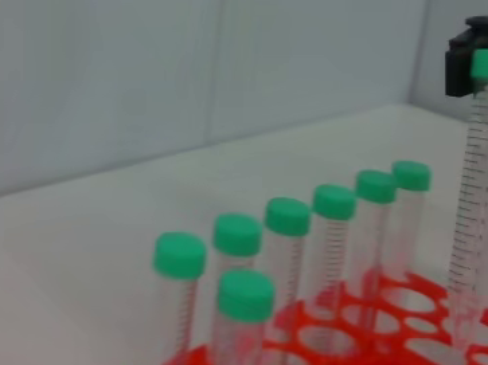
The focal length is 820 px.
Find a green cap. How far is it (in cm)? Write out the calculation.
Location: (246, 293)
Edge pixels: (218, 296), (273, 296)
Size in the image = 273 - 218 = 55 px
True size ≈ 2.0 cm
Distance from the camera = focal length * true size / size in the image = 820 * 2.0 / 55 = 29.8 cm
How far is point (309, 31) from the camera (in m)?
0.832
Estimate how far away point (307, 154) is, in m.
0.799
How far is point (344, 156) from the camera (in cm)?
80.7
